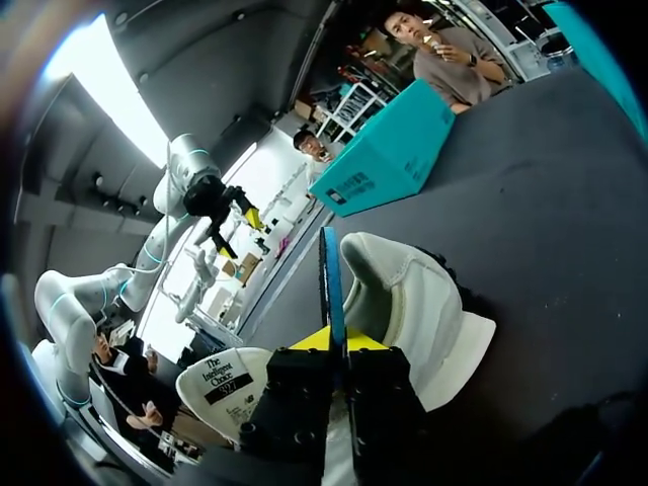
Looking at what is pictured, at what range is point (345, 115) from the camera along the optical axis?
11.191 ft

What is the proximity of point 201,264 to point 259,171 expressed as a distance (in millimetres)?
3749

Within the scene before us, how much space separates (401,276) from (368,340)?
0.038 m

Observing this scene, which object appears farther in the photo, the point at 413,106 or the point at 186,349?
the point at 186,349

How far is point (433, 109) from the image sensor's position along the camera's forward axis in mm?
379

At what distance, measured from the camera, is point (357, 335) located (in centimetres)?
10.3

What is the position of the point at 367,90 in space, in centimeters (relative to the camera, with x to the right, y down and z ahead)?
(41.7, -245.8, 260.9)

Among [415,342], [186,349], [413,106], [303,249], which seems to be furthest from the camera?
[186,349]

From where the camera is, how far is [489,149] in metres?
0.241

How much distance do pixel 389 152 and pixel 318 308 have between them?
0.317m

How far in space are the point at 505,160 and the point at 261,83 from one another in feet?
16.649

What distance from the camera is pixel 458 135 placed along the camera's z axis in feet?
1.162

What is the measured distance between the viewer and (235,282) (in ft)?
13.776

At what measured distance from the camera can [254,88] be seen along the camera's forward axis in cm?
341.0

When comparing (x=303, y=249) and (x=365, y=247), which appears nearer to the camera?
(x=365, y=247)

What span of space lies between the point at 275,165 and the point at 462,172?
16.014 feet

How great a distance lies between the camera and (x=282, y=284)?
823 mm

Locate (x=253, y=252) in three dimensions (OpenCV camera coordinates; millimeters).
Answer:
(-1832, 69, 4259)

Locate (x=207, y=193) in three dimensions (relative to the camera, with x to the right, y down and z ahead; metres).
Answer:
(-0.267, -0.112, 0.358)

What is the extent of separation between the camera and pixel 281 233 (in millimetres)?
1924

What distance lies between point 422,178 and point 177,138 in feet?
2.028

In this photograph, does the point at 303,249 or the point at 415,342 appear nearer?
the point at 415,342

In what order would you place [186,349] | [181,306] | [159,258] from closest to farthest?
[159,258], [181,306], [186,349]
